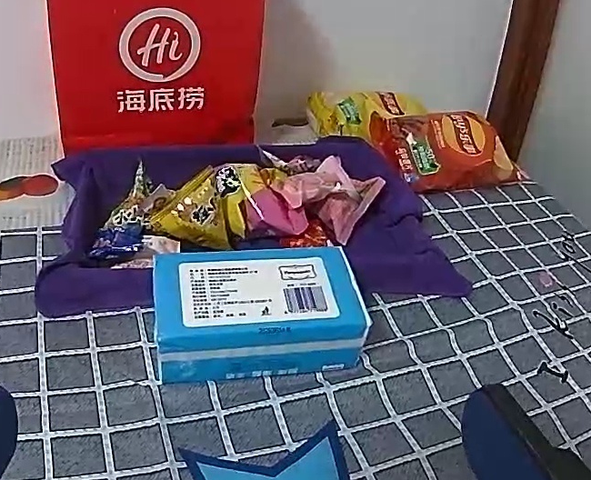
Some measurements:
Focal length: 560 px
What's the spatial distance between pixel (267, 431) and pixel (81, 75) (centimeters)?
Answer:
40.0 cm
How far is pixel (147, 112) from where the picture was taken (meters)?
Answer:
0.588 m
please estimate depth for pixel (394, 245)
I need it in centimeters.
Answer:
56.5 cm
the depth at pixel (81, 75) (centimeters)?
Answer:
53.5 cm
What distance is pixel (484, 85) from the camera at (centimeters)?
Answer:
88.9 cm
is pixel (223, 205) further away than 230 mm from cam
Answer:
Yes
